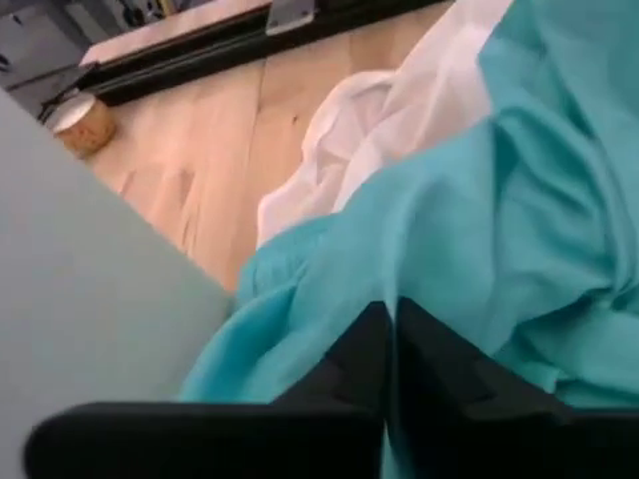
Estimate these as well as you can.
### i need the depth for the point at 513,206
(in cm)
14.2

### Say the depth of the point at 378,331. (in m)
0.082

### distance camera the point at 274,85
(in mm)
422

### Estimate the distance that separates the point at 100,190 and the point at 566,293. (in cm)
17.5

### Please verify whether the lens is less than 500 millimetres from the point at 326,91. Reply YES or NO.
YES.

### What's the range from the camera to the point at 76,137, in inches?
18.2

